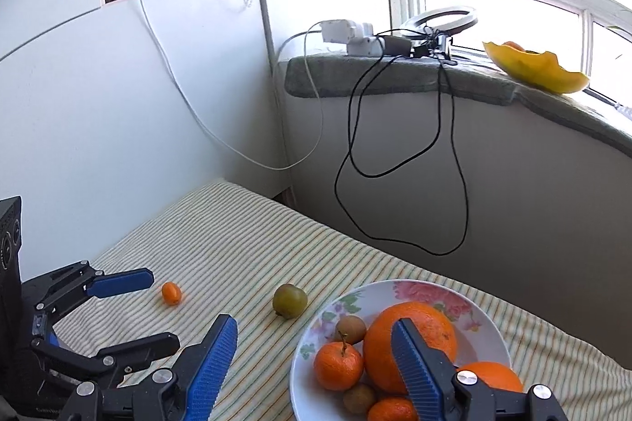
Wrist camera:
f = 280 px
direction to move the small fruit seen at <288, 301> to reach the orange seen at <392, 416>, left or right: right
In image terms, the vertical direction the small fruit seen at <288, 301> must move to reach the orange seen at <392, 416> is down.
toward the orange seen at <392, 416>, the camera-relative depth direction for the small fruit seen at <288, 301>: closer
